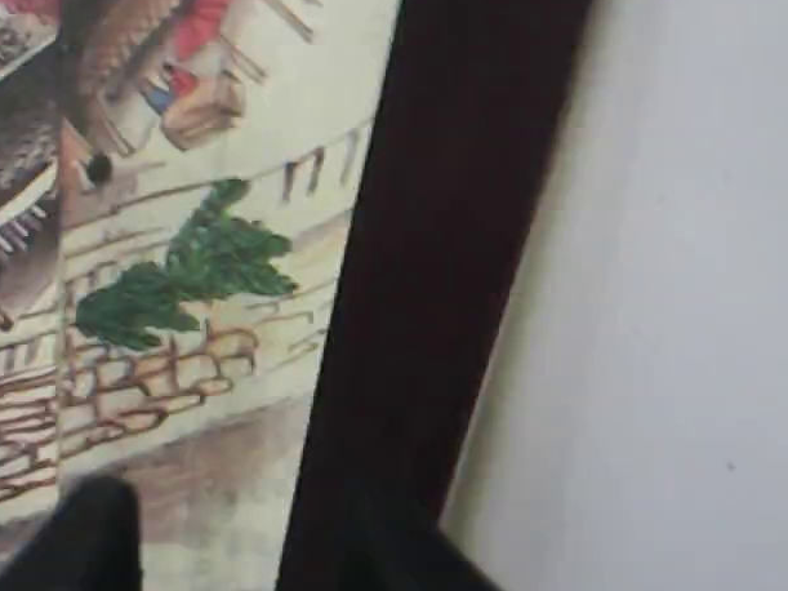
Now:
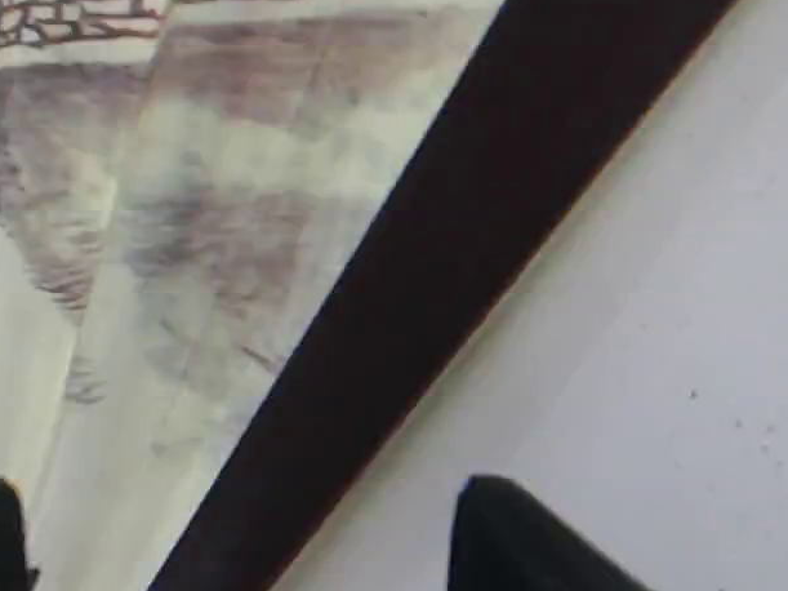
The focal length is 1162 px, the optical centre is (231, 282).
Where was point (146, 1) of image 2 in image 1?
[40, 454]
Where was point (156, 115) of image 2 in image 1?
hidden
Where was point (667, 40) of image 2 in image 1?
[455, 390]
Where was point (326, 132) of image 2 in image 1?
[217, 535]
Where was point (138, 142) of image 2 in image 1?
hidden
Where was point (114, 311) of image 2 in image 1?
out of view
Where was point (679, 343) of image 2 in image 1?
out of view
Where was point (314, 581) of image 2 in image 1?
out of view
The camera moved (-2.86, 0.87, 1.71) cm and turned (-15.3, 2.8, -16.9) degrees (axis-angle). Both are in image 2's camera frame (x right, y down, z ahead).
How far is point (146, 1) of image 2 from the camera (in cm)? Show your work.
In image 1: (40, 454)
Lens distortion: small
With the camera's turn undone = (40, 454) rotated by (15.3, -2.8, 16.9) degrees = (-15, 74)
Shift in x = -15 - 146 = -161 px
Pixels from centre = -15 - 231 = -246 px
Depth = (focal length · move right - pixels from centre · move ahead) / shift = (1162 · (-2.86) - (-246) · 1.71) / (-161) = (-3323.32 - (-420.66)) / (-161) = -2902.66 / (-161) = 18.0 cm
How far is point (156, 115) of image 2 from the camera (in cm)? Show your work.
In image 1: hidden, so can't triangulate
Depth ≈ 17.7 cm
